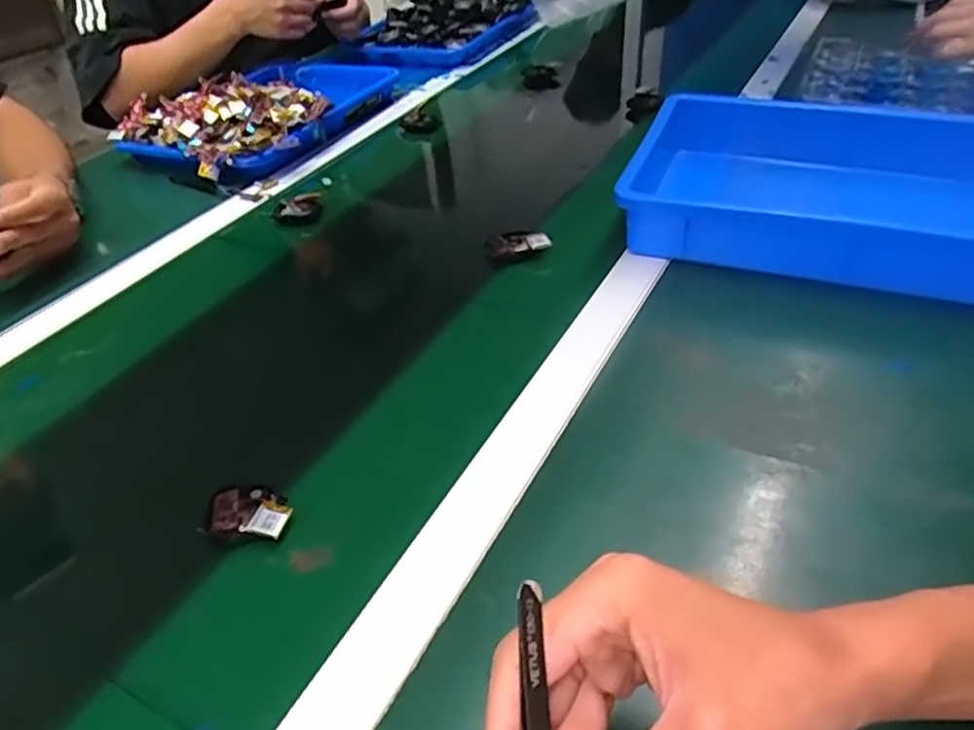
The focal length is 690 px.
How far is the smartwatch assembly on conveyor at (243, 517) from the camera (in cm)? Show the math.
Edges: (207, 511), (292, 514)
Actual span ≈ 5.2 cm
Apparent span = √((292 − 207)² + (514 − 511)²) = 85 px
Distance from the camera = focal length × actual span / apparent span = 690 × 5.2 / 85 = 42.2 cm
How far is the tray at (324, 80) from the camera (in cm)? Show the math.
Edges: (115, 140), (397, 73)
Actual span ≈ 38.6 cm
Apparent span = √((397 − 115)² + (140 − 73)²) = 290 px
Distance from the camera = focal length × actual span / apparent span = 690 × 38.6 / 290 = 91.8 cm
